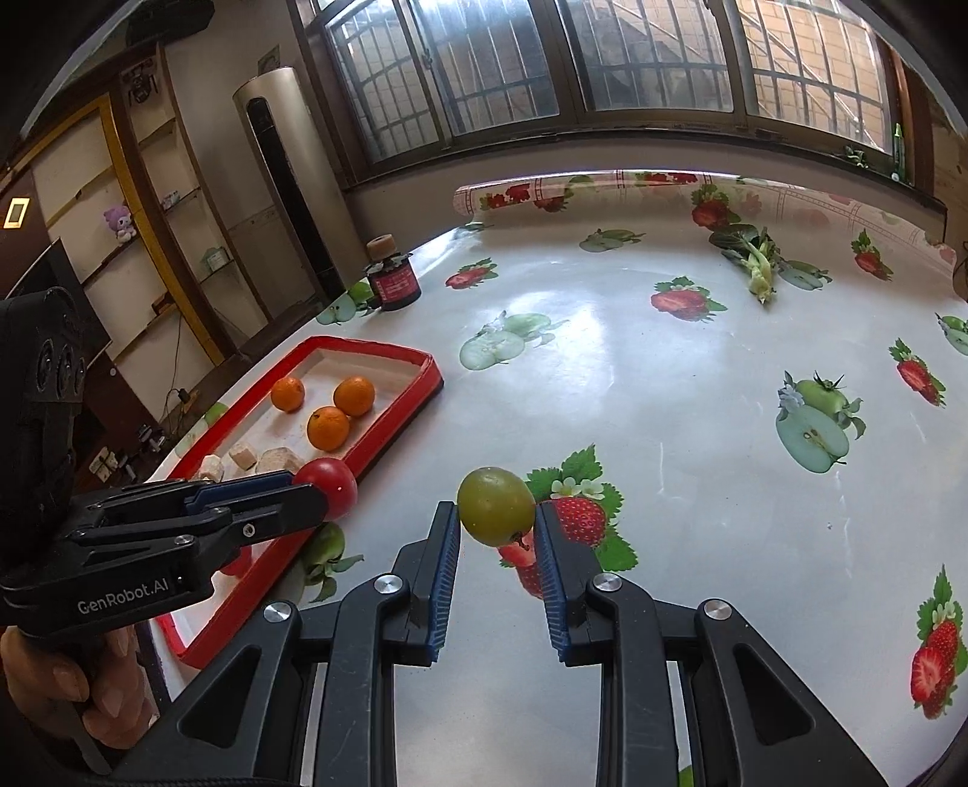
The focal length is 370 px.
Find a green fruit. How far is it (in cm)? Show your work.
Position in the image: (495, 503)
Endpoints: (476, 469), (512, 540)
Size in pixels = √((512 - 476)² + (540 - 469)²) = 80 px
Actual size ≈ 2.6 cm
Distance = focal length × actual size / size in pixels = 370 × 2.6 / 80 = 12.0 cm
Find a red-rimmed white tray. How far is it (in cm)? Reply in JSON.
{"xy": [334, 359], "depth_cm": 38.4}
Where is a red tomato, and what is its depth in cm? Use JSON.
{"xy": [331, 476], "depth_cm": 15.0}
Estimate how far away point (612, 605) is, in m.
0.072
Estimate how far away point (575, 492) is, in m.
0.204
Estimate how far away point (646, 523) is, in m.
0.178
